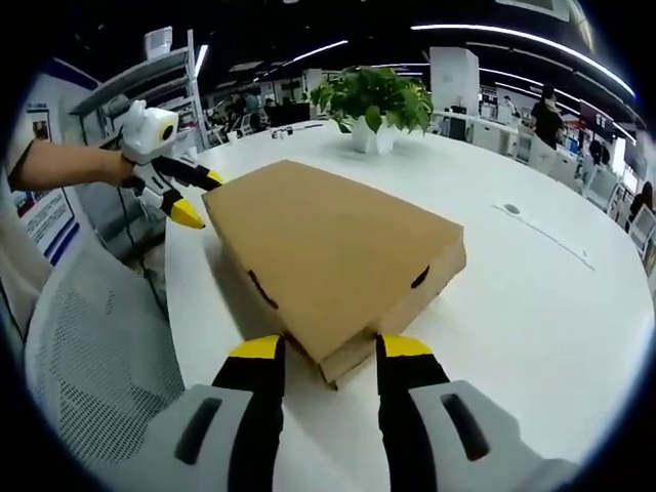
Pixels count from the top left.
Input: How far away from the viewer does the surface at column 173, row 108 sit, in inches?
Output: 53.1 in.
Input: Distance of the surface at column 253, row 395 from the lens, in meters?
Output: 0.057 m.
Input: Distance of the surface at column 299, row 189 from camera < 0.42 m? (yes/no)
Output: Yes.
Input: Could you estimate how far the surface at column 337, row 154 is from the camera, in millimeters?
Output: 663 mm.
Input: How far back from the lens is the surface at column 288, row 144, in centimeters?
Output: 89.0 cm.
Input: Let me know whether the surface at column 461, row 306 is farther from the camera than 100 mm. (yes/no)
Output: Yes.
